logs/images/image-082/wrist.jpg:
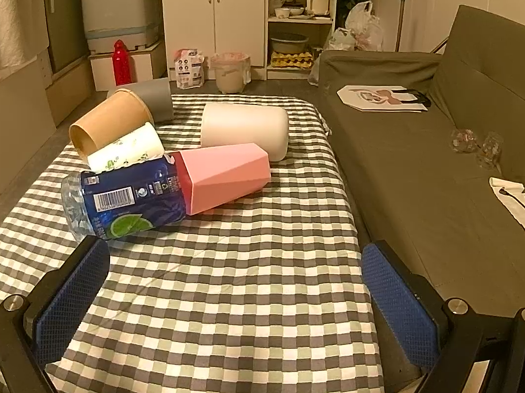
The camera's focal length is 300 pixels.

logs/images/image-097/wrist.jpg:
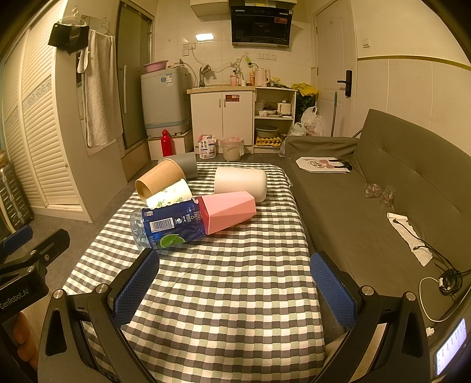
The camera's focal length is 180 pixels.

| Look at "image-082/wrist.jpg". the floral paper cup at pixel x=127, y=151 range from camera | 30 cm |
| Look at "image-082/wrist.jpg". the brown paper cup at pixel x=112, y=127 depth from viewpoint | 34 cm |
